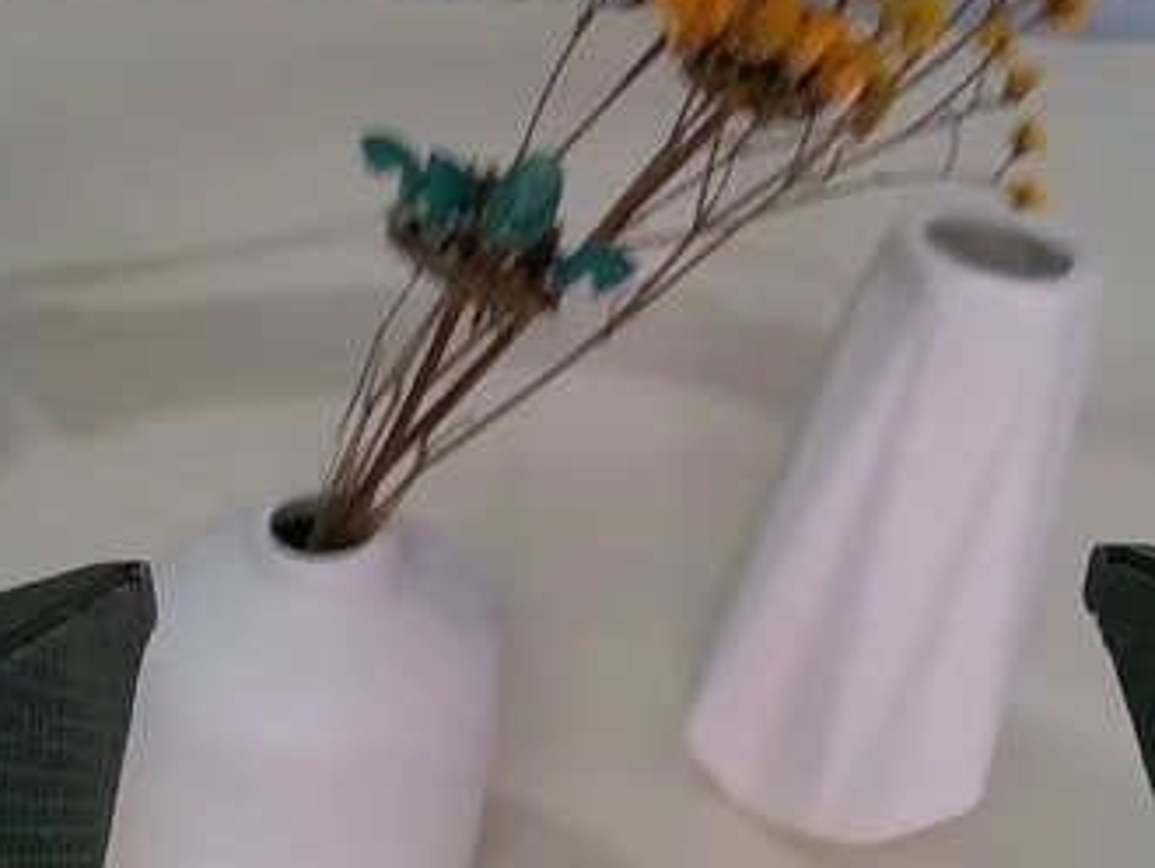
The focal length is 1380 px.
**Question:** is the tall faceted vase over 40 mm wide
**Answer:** Yes.

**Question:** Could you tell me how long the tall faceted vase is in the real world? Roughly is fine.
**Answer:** Around 147 mm.

